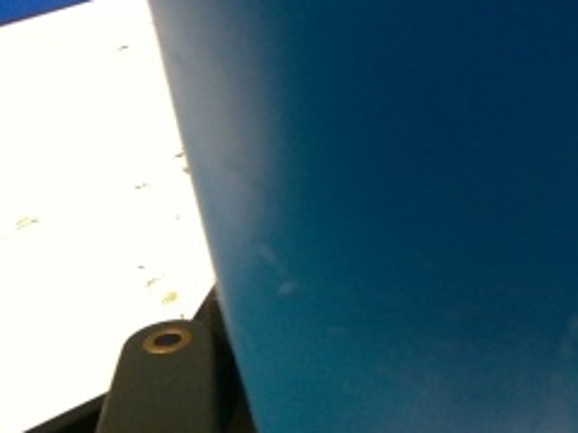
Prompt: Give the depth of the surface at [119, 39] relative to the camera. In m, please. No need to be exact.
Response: 0.34

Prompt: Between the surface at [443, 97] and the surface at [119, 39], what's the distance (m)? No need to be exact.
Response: 0.33

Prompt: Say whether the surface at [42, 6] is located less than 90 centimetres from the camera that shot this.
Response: yes

